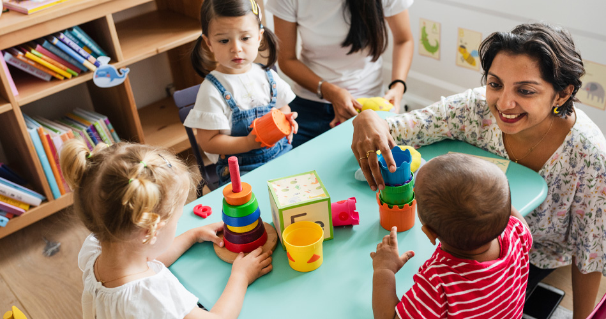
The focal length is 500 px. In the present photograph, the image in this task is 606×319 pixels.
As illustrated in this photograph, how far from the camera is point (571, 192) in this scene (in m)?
1.41

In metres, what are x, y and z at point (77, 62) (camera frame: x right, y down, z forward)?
(-1.01, -0.44, 2.26)

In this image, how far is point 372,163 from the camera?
1.25 metres

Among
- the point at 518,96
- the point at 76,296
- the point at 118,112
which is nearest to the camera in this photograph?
the point at 518,96

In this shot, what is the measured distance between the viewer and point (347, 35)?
2.09 metres

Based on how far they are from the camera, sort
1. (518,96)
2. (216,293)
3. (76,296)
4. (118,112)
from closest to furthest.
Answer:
(216,293)
(518,96)
(76,296)
(118,112)

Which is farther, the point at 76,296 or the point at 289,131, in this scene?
the point at 76,296

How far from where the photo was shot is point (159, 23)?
2.70 meters

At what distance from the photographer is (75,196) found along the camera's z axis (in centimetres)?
105

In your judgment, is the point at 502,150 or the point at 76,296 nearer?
the point at 502,150

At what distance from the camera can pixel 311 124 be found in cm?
219

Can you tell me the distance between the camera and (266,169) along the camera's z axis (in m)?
1.48

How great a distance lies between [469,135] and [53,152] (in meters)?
1.83

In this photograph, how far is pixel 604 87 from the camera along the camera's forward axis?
7.27 feet

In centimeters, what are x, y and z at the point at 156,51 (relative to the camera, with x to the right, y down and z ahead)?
(-71, -52, 244)

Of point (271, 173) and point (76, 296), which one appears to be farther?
point (76, 296)

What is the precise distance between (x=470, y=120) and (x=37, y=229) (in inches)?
82.6

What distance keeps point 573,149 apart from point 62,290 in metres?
1.98

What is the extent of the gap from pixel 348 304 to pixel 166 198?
1.42 ft

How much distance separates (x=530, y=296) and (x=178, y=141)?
5.98 ft

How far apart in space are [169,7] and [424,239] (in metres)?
2.22

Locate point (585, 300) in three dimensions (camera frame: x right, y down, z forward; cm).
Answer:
(89, 44, 157)

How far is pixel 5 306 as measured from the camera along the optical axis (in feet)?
6.74
